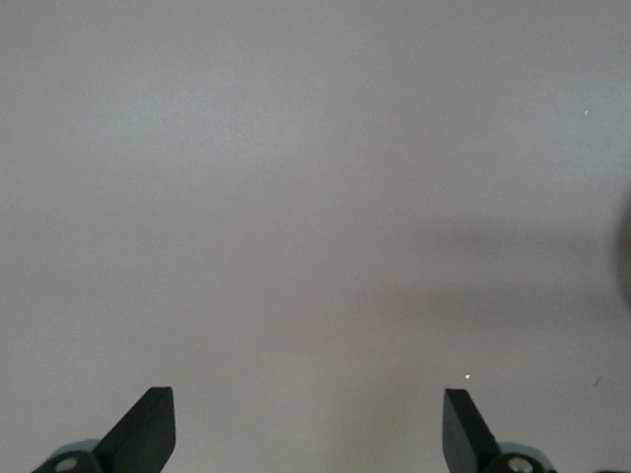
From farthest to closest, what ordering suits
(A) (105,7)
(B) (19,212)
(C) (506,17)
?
(B) (19,212) > (A) (105,7) > (C) (506,17)

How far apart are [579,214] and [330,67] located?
1.274 feet

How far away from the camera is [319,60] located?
1.965ft

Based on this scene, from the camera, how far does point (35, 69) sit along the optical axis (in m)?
0.629

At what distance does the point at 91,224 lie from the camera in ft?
2.150

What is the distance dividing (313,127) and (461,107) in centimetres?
19.7

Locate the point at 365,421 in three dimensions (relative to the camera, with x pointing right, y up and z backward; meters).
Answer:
(0.074, -0.274, -0.669)

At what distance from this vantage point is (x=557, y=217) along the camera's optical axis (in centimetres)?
60.5

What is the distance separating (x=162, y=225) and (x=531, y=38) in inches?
21.71

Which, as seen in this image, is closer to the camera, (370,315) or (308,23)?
(308,23)

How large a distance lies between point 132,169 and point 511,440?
2.198ft

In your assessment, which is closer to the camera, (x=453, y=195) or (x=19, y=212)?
(x=453, y=195)

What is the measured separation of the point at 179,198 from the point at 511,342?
1.667ft

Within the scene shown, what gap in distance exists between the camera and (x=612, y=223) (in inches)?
23.65

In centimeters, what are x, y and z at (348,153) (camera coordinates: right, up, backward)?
(4.5, 11.0, -61.3)

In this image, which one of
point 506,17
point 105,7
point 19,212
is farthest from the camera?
point 19,212

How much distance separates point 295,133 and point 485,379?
0.440m

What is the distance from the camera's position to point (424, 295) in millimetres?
634

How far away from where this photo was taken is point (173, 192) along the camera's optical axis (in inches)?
25.18

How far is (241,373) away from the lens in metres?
0.672

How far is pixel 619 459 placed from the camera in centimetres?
64.8

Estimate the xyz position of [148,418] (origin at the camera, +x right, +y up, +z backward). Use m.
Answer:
(-0.048, -0.052, -0.131)

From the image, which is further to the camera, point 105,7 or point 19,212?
point 19,212
